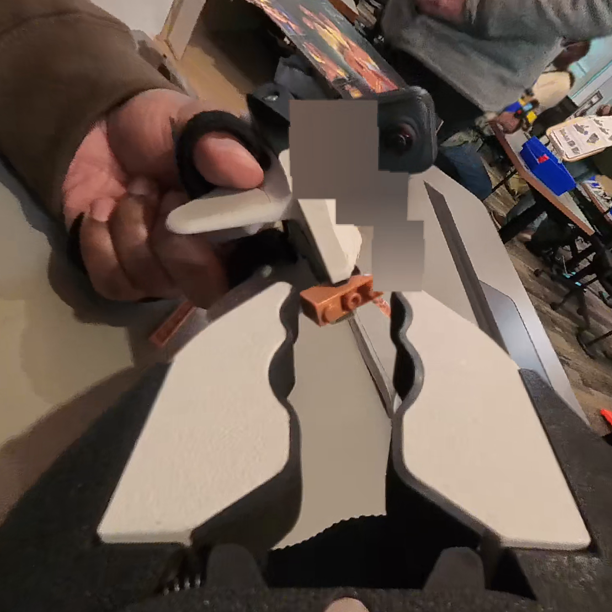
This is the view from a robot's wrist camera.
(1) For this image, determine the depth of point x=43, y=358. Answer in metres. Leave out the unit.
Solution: 0.212
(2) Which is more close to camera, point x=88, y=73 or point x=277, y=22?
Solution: point x=88, y=73
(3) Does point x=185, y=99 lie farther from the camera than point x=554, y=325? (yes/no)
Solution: no
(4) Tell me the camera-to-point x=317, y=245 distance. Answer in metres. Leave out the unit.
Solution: 0.136
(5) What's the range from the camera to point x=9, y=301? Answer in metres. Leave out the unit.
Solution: 0.219
